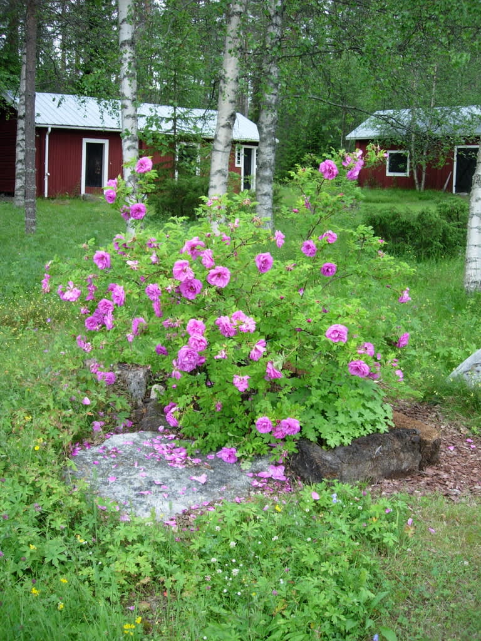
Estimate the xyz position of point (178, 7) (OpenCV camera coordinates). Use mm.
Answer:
(-999, -5065, 10445)

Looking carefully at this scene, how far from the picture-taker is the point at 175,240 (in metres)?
4.40

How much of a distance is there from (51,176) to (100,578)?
22.4 meters

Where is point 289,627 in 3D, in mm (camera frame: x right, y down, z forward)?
(212, 1345, 2824)

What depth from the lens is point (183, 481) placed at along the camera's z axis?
3.97 metres

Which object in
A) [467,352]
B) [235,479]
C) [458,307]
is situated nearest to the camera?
[235,479]

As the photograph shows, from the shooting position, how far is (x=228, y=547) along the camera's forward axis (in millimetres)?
3314

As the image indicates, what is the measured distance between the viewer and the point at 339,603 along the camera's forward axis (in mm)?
2992

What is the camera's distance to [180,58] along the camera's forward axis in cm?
987

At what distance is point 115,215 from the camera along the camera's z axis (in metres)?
19.5

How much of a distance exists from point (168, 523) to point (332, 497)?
95 cm

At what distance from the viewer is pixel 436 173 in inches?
1128

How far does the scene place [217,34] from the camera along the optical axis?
1195 centimetres

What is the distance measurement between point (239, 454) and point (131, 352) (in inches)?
41.6

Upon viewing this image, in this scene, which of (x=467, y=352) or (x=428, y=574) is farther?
(x=467, y=352)

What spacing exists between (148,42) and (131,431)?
10107 millimetres

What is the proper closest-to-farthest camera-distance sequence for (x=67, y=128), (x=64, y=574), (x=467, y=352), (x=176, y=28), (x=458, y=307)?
1. (x=64, y=574)
2. (x=467, y=352)
3. (x=458, y=307)
4. (x=176, y=28)
5. (x=67, y=128)

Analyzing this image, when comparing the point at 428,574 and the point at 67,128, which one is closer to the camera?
the point at 428,574

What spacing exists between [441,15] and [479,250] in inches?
131

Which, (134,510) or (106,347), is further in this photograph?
(106,347)

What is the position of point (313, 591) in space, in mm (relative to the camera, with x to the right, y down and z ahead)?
(338, 1257, 2986)

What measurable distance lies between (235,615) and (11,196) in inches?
927

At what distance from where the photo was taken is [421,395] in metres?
4.64
